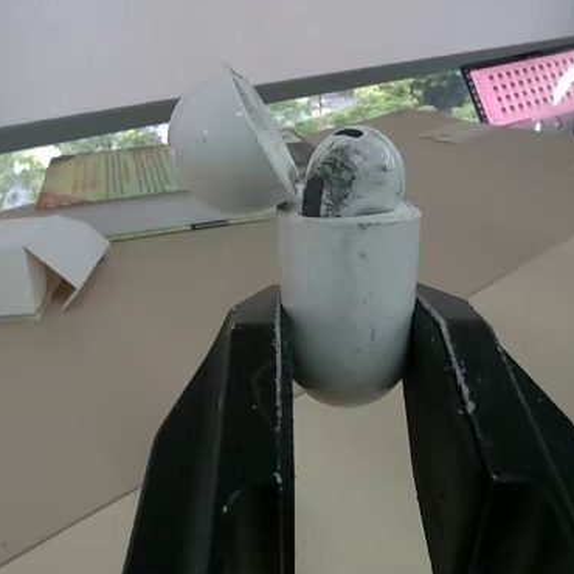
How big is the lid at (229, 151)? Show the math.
Physical span ≈ 1.7 cm
Opposite edges: (194, 89), (262, 209)
Span in the image = √((262 - 194)² + (209 - 89)²) = 138 px
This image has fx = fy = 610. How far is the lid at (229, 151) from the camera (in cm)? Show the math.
Depth = focal length · physical span / span in the image = 610 · 1.7 / 138 = 7.5 cm
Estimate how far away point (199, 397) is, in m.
0.07
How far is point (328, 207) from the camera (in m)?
0.08
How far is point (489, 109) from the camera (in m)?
0.88
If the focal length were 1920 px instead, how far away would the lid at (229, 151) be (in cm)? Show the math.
Depth = focal length · physical span / span in the image = 1920 · 1.7 / 138 = 23.7 cm
